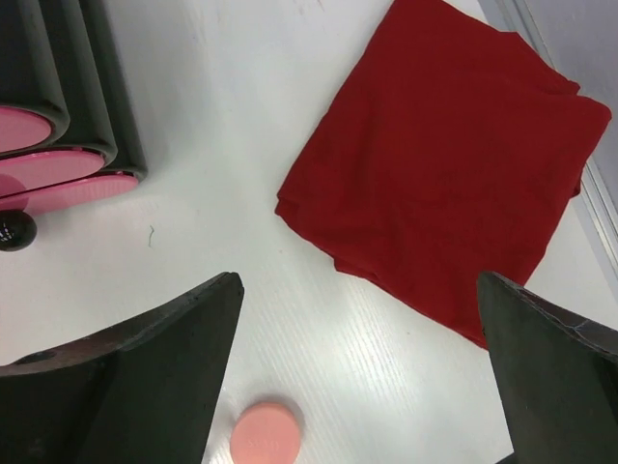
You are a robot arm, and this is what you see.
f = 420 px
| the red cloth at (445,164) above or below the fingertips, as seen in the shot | above |
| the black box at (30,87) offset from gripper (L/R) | 14 centimetres to the left |
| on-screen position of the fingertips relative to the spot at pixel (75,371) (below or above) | above |
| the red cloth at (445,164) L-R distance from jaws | 7 centimetres to the right |
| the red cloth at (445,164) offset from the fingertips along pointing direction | 19 centimetres |
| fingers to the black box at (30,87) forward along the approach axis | 8 centimetres |
